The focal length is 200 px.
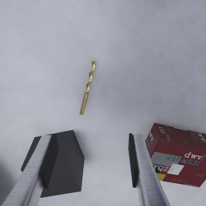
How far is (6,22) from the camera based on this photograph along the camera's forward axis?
145 millimetres

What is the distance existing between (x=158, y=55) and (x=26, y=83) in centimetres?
11.0

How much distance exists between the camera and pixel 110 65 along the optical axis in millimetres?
162

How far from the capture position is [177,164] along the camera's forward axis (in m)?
0.187

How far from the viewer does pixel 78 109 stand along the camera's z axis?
7.23 inches

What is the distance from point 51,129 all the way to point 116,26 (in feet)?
0.370

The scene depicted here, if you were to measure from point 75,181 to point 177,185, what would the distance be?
13.5cm

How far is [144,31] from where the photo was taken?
0.148 metres

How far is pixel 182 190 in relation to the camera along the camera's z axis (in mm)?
247

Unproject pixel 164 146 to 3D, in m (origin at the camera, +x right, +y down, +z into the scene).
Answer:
(0.054, 0.038, 0.175)

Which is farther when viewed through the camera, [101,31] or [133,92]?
[133,92]

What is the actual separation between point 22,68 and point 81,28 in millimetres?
58

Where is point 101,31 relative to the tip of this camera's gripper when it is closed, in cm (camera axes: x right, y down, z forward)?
(0.5, -7.4, 3.2)

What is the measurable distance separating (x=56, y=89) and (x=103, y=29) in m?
0.064

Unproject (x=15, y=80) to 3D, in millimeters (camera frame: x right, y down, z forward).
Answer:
(-72, -19, 169)

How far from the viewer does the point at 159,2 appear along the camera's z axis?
137 mm

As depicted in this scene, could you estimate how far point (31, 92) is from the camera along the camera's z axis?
0.573ft

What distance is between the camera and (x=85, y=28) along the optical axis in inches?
5.79

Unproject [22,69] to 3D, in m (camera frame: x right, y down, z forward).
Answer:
(-0.064, -0.027, 0.164)

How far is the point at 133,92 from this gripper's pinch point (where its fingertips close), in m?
0.073

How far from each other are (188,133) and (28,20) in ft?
0.549
